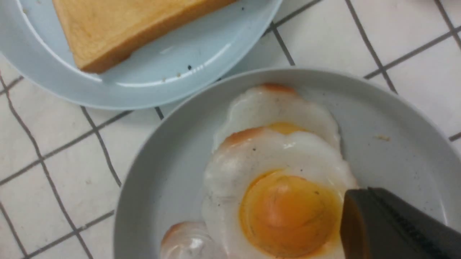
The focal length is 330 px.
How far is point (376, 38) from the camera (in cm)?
17.8
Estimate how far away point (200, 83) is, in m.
0.176
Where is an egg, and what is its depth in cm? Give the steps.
Pixel: (269, 106)
Edge pixels: (227, 116), (333, 118)
Size in pixels = √((333 − 227)² + (118 − 116)²) = 106 px
Real size ≈ 5.7 cm
Distance from the camera = focal length × real size / size in pixels = 330 × 5.7 / 106 = 17.7 cm
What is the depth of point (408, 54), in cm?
17.6
